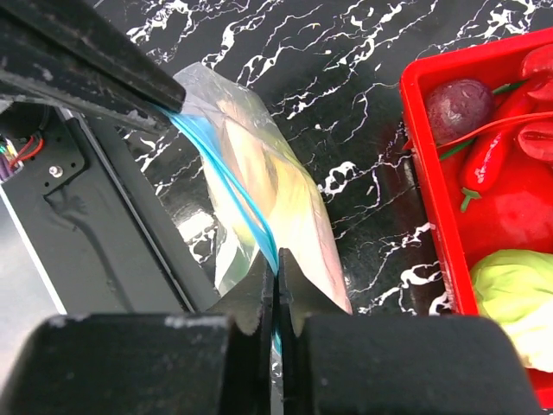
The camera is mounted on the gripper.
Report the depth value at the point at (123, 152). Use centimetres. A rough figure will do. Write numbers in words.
Forty-one centimetres
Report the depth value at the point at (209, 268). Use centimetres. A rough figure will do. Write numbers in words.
Thirty-seven centimetres
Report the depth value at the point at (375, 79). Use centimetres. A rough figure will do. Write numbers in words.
Thirty-eight centimetres
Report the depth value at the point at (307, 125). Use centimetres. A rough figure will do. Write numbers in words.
Thirty-eight centimetres
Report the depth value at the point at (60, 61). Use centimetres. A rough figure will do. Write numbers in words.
Six centimetres
